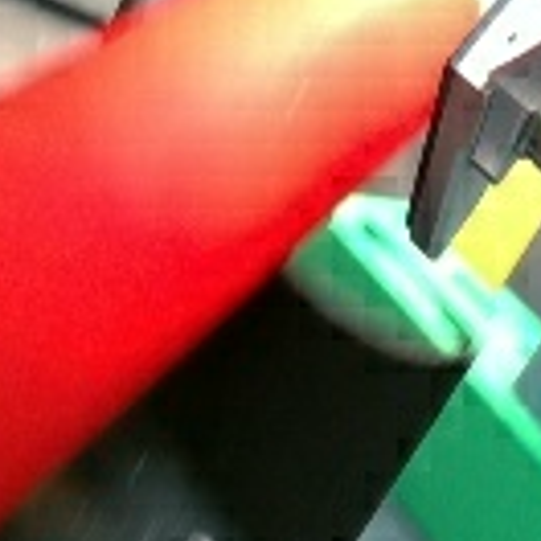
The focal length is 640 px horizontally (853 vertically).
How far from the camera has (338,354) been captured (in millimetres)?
156

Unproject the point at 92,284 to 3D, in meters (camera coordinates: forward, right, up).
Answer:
(0.098, -0.027, -0.002)

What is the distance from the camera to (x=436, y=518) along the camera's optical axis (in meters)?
0.249

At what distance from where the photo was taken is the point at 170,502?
0.161m

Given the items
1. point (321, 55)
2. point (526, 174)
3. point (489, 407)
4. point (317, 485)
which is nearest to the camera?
point (321, 55)

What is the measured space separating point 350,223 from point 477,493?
0.091 m

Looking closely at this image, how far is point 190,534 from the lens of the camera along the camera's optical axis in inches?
6.24

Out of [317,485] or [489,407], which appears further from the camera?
[489,407]

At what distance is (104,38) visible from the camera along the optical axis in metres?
0.117

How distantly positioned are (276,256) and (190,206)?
25 mm

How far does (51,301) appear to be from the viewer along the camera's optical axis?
9.4 cm

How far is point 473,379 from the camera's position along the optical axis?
0.242m

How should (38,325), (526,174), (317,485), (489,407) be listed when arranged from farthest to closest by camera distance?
(526,174) > (489,407) > (317,485) > (38,325)

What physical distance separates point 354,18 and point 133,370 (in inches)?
2.86

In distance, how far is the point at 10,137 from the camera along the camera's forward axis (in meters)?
0.098

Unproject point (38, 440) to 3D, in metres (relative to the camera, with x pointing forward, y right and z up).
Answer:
(0.098, -0.035, -0.019)

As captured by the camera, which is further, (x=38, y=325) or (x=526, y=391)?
(x=526, y=391)

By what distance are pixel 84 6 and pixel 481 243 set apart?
0.913ft

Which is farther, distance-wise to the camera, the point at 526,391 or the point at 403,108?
the point at 526,391

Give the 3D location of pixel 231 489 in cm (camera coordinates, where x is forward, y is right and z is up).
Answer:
(16.9, -1.0, -4.2)

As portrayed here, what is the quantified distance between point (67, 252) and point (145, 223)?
1.3 centimetres

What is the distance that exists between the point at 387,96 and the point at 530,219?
0.285 m

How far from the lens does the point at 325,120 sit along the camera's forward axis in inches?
5.04
